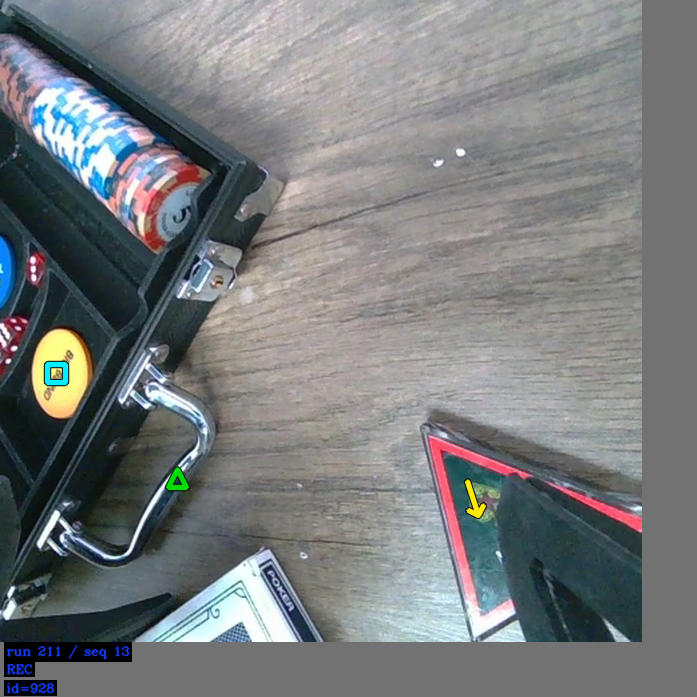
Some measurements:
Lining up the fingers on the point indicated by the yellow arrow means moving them 70 mm right and 52 mm down.
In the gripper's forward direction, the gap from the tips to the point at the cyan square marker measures 173 mm.
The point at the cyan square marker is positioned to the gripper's left.
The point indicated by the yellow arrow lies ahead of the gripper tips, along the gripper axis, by 50 mm.
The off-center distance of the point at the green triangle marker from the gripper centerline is 35 mm left.
